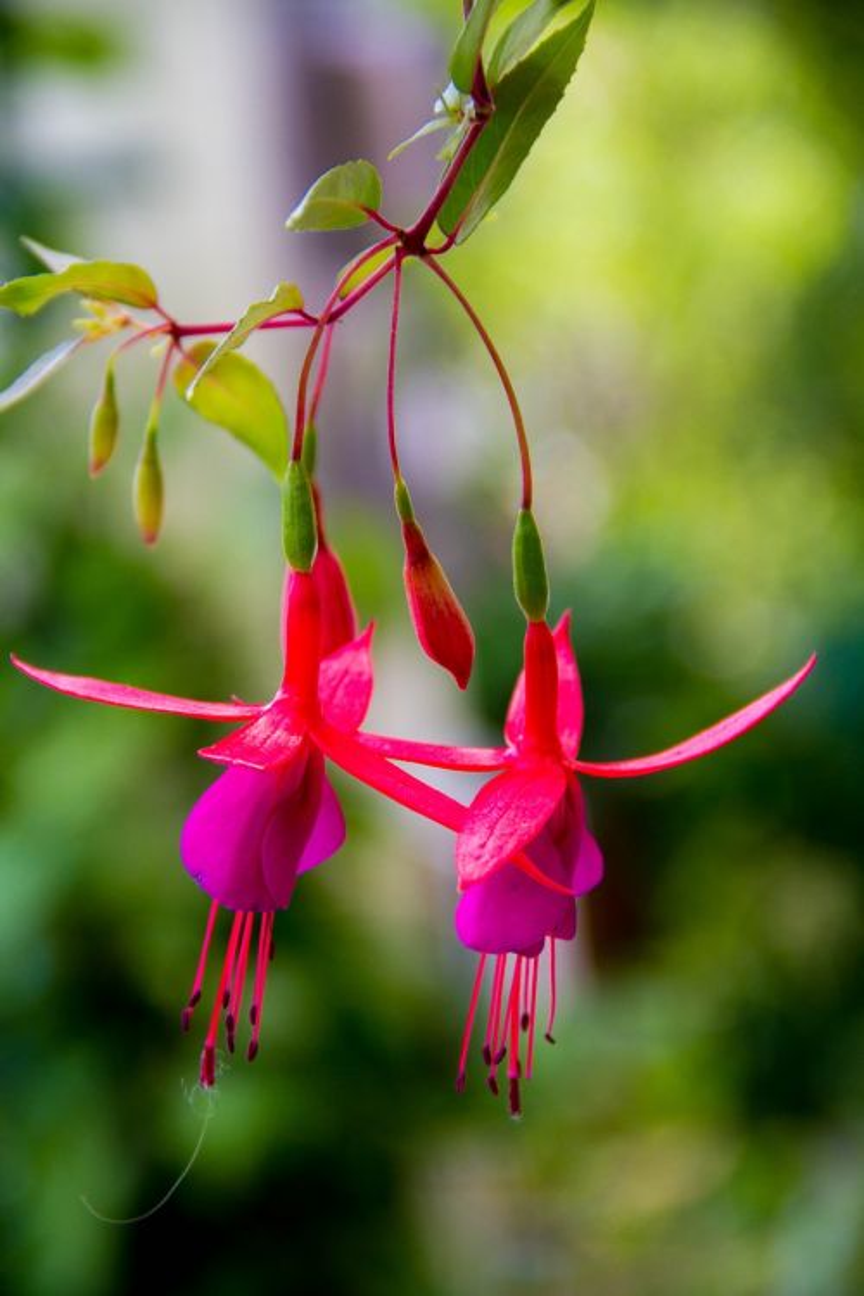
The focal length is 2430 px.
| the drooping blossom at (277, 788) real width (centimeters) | 4.8 |
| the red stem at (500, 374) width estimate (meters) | 0.001 |
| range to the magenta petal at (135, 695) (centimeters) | 20.8 |
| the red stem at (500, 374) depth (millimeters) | 211 |
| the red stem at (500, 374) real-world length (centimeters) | 2.3 |
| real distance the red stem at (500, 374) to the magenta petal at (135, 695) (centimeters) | 4.2 |
